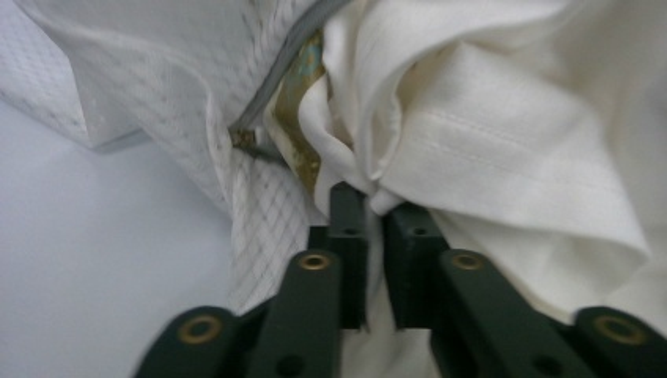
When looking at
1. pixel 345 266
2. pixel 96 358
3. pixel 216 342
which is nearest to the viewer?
pixel 216 342

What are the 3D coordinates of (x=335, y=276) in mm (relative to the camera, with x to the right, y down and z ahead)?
(0, 17, 68)

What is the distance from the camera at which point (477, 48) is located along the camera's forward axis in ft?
0.27

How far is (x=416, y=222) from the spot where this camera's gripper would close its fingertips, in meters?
0.03

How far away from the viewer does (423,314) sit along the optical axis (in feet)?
0.26

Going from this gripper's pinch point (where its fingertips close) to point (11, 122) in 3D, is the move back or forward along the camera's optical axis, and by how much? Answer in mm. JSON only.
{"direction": "forward", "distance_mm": 47}

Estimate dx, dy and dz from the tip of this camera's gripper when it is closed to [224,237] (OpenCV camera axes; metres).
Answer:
(-0.050, 0.010, 0.013)

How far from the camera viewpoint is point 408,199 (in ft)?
0.29

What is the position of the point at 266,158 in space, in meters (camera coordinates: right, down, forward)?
(-0.027, -0.013, 0.138)

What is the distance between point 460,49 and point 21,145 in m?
0.18

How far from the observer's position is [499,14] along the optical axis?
0.265 feet

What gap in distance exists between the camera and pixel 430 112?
3.27 inches

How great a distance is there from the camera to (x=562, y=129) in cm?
8.6

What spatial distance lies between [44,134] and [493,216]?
19.2cm

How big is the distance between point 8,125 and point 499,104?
8.14 inches

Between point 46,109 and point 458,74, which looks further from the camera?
point 46,109

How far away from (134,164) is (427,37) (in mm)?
137

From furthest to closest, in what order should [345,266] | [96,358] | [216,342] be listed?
[96,358] → [345,266] → [216,342]

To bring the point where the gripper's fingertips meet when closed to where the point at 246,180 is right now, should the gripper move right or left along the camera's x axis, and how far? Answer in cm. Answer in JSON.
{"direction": "left", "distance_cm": 4.2}

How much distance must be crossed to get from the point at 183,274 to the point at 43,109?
0.12 m

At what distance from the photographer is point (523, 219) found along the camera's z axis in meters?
0.09

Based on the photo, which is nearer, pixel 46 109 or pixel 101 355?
pixel 101 355

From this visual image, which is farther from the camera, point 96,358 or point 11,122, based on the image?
point 11,122

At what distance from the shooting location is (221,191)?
132 millimetres

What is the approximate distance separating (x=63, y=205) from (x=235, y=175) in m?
0.07

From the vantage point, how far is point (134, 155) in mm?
157

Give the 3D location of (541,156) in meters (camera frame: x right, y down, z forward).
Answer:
(0.053, -0.008, 0.086)
